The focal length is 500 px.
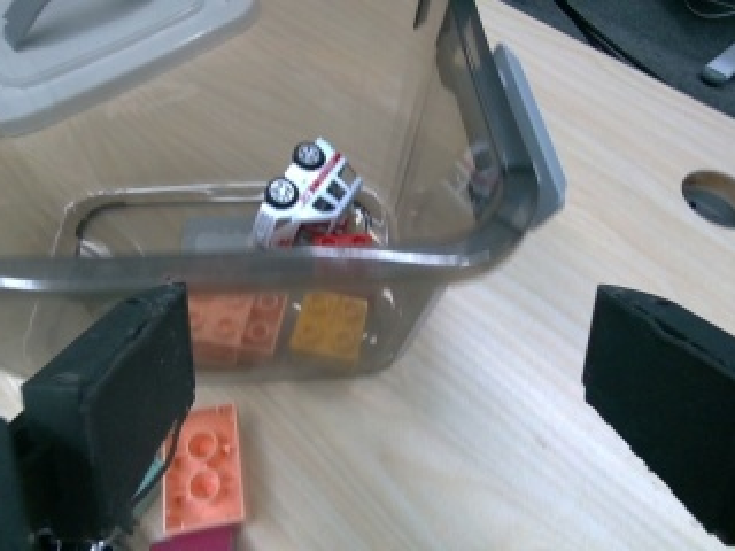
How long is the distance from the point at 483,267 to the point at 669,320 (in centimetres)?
5.8

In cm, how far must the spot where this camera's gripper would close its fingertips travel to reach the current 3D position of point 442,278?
2.8

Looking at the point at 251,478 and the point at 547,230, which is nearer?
the point at 251,478

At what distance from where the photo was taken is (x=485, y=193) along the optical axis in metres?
0.16

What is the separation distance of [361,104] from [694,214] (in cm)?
22.9

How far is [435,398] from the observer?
0.813 feet

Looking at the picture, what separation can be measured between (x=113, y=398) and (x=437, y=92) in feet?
0.62

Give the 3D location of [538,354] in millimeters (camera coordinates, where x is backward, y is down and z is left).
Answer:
(-264, 41, -89)

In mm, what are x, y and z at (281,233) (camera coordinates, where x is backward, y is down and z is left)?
(-250, -21, 44)

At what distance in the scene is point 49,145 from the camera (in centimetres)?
31.7

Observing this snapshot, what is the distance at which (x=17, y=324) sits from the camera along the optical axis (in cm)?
15.6

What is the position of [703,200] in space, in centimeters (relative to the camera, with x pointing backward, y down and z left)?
(-35.4, -5.2, -23.2)

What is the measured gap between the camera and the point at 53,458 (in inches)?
2.39

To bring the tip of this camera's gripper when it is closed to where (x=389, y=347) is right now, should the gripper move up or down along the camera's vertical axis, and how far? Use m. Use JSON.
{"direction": "down", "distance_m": 0.026}

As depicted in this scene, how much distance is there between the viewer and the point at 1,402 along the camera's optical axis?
0.755 ft

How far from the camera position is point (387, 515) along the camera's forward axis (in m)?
0.22

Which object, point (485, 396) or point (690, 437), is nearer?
point (690, 437)

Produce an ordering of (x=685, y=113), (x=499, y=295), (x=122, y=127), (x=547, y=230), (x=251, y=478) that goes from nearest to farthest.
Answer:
(x=251, y=478) → (x=499, y=295) → (x=547, y=230) → (x=122, y=127) → (x=685, y=113)

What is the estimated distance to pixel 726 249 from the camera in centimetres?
31.1

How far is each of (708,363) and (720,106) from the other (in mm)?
1636

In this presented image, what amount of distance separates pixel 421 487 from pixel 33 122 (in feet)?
1.08

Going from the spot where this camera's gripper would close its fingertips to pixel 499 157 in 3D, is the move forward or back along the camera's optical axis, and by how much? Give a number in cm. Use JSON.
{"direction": "forward", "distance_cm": 4.3}

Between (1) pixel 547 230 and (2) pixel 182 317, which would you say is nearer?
(2) pixel 182 317

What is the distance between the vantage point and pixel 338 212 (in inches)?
10.20

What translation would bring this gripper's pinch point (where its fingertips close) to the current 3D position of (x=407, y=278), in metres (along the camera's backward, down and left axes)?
(-0.019, -0.006, -0.007)

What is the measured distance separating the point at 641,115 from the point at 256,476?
14.04 inches

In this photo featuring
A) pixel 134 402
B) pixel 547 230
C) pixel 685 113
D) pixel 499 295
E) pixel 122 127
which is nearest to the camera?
pixel 134 402
